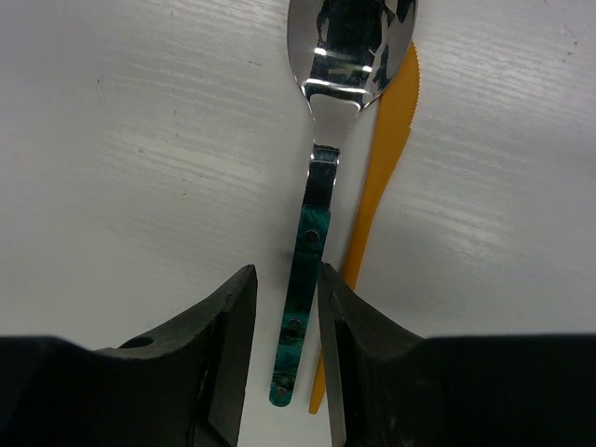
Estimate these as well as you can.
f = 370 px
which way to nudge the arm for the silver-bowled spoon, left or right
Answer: Right
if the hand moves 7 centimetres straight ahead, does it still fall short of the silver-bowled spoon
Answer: Nope
